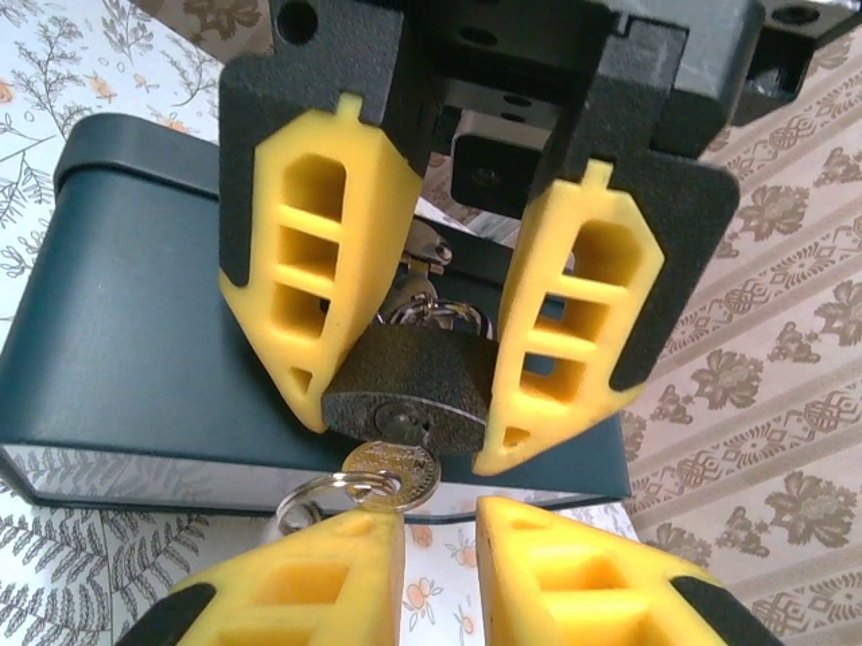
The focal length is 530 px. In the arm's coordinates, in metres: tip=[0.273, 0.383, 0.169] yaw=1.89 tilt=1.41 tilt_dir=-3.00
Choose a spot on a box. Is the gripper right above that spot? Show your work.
Box: pixel (142, 404)
Spot straight below the gripper: below the image
Offset right in the image ≈ -0.048 m
Offset up in the image ≈ 0.021 m
Image right, in the arm's axes = (cos(yaw), sin(yaw)) = (cos(1.89), sin(1.89)) = (-0.314, 0.949)
Image up, in the arm's axes = (-sin(yaw), cos(yaw)) = (-0.949, -0.314)
Move = offset right × image right + offset up × image up = -0.048 × (-0.314, 0.949) + 0.021 × (-0.949, -0.314) = (-0.005, -0.052) m
Target = tip + move = (0.273, 0.383) + (-0.005, -0.052) = (0.268, 0.331) m
Distance to move = √((-0.005)² + (-0.052)²) = 0.052 m
Lined up (within 0.02 m)? 0.052 ≥ 0.02, so no
